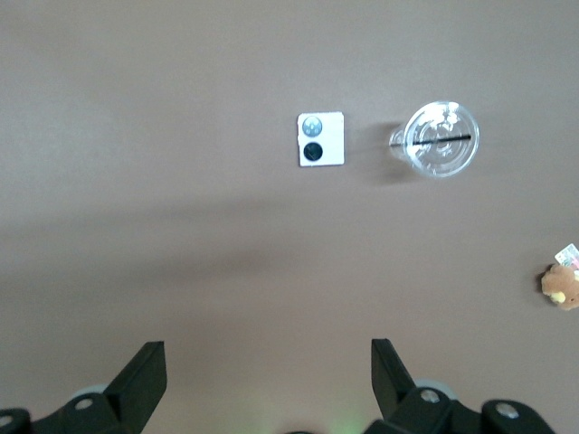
Could you estimate how far the brown plush located at (562, 285) is from the camera in centimeters?
Answer: 60.8 centimeters
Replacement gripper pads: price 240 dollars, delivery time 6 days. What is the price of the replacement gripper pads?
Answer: 240 dollars
Please report the distance between the lens and point (420, 132). (Unit: centimeters)
Answer: 49.8 centimeters
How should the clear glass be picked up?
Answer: Gently, with a light grip
What's the distance to point (506, 158) from the camera position in centimeters?
Answer: 59.0 centimeters
Point (121, 319) — depth in centimeters?
Answer: 66.5 centimeters
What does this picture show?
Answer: A plain surface seen from above holds a clear glass, a small white rectangular item with two round spots, and a partly visible brown plush, with black gripper parts at the bottom edge.
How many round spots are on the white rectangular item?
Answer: Two
